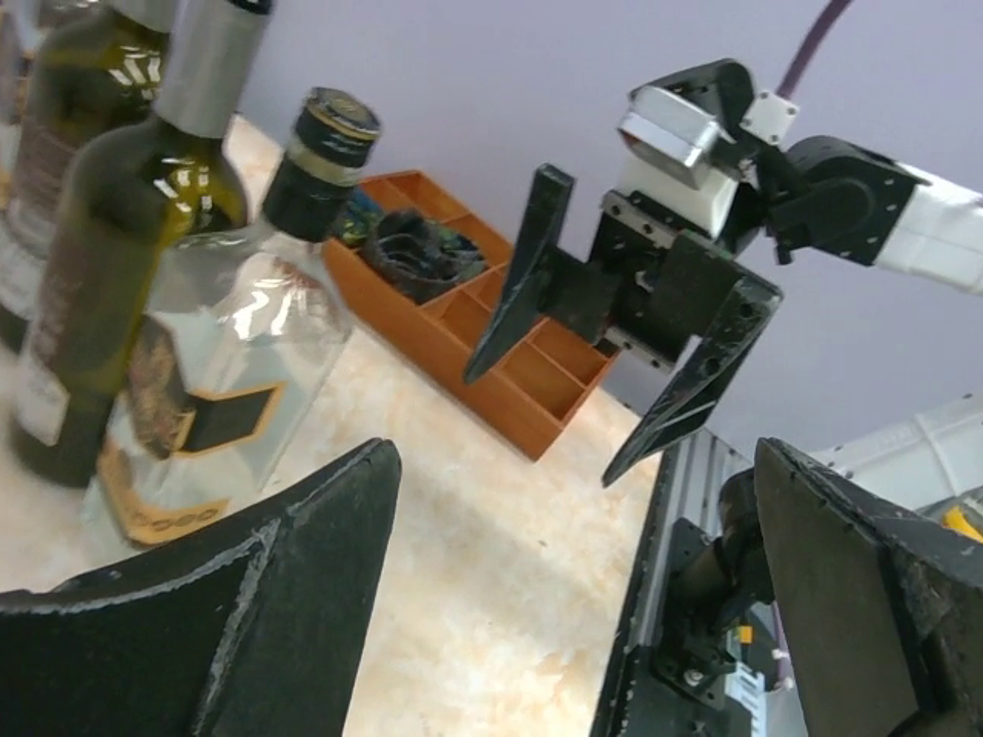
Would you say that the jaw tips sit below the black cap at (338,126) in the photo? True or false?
true
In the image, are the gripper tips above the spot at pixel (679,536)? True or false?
true
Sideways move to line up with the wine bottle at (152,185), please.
left 179 mm
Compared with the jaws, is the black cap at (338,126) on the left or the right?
left
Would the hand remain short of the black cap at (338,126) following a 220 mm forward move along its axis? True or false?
false
